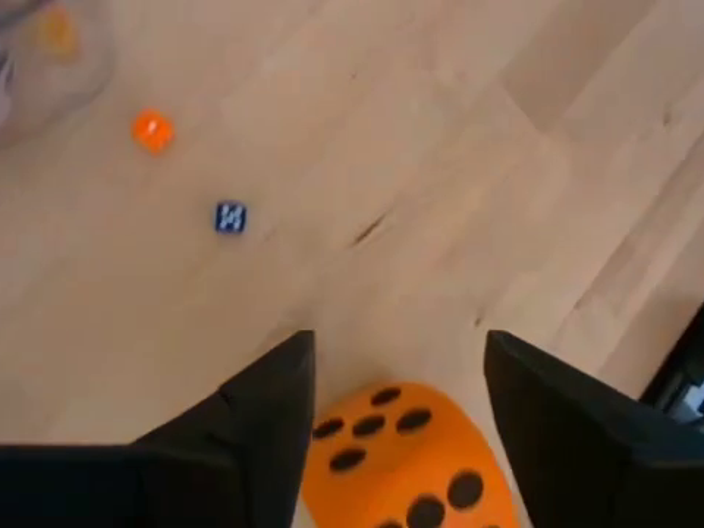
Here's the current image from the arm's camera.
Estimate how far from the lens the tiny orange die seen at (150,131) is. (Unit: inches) 8.9
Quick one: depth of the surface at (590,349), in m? 0.349
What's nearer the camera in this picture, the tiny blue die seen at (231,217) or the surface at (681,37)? tiny blue die seen at (231,217)
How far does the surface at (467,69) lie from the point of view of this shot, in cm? 29.2
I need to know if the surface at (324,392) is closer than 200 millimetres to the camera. no
